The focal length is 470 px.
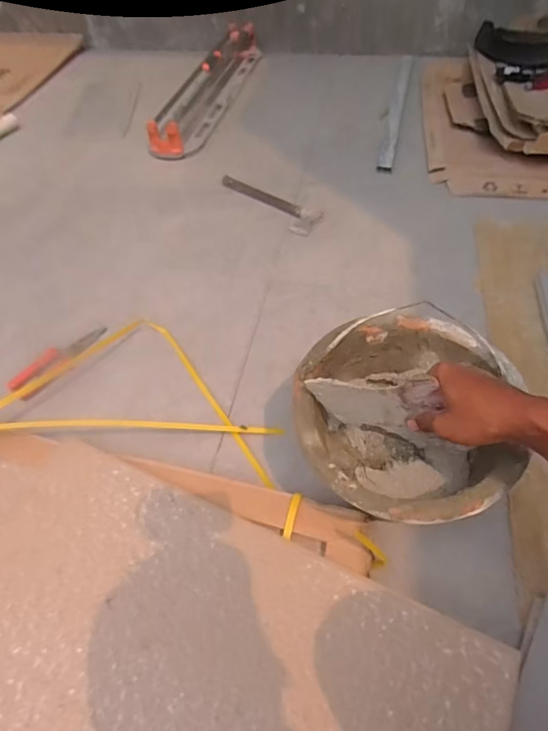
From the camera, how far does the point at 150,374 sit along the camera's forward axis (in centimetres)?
73.5

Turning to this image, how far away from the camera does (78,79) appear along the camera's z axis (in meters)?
1.429

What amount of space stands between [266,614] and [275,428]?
246 millimetres

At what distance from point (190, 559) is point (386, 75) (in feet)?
4.704

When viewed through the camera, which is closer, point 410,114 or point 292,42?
point 410,114

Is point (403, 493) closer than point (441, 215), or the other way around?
point (403, 493)

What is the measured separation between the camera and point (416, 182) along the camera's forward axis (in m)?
1.032

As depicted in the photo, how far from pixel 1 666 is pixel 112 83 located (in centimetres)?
147.6

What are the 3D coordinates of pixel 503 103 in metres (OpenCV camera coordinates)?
(0.544, -0.621, 1.107)

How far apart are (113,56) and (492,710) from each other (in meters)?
1.891

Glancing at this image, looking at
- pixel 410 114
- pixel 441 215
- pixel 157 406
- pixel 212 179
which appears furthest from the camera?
pixel 410 114

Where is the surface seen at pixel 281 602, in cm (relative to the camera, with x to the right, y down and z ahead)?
(0.8, 25.2, 49.7)

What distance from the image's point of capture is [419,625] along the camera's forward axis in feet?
1.546

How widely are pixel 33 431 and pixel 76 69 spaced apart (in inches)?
53.20

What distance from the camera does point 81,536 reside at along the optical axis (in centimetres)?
55.5

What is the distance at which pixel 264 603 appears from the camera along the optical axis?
49.7cm

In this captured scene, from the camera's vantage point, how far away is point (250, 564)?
52.5 centimetres

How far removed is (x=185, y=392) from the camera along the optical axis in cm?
71.4

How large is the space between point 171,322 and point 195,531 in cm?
38.0

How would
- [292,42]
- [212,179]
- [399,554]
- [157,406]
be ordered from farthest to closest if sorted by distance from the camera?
[292,42] → [212,179] → [157,406] → [399,554]

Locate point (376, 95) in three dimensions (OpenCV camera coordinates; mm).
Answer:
(287, -751, 1301)

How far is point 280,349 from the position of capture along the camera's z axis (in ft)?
2.497

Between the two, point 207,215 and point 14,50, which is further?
point 14,50
